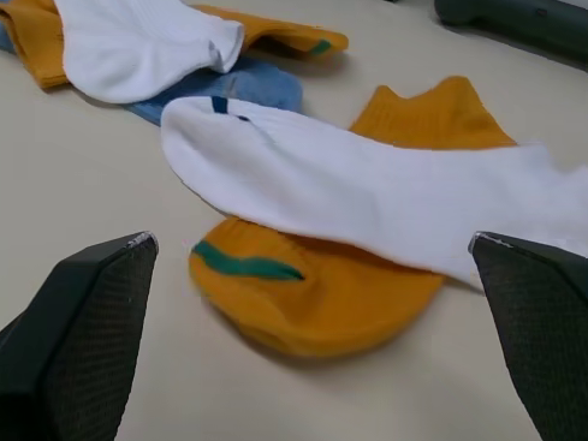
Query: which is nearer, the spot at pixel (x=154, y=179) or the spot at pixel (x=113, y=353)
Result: The spot at pixel (x=113, y=353).
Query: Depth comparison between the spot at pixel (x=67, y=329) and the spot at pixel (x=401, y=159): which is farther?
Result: The spot at pixel (x=401, y=159).
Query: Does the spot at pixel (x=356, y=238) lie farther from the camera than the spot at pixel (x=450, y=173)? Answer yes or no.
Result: No.
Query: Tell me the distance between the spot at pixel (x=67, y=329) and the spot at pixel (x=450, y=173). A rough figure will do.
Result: About 20 centimeters.
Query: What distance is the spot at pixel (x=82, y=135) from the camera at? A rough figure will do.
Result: About 21 centimeters.
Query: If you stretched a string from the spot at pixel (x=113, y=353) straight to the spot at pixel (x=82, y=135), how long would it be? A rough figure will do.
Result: About 16 centimeters.
